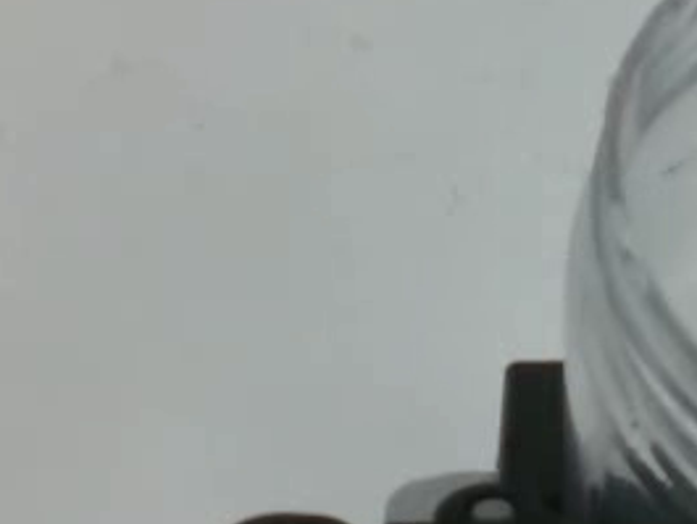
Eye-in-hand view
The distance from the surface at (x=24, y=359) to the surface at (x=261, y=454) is 0.08 metres.
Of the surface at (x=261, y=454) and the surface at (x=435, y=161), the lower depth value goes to the surface at (x=261, y=454).
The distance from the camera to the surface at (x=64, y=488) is 0.48 metres.
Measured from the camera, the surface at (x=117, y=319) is 0.52 metres away.
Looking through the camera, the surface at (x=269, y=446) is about 0.49 metres away.
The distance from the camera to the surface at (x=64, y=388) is 0.50 metres.
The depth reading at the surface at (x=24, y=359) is 0.51 metres.
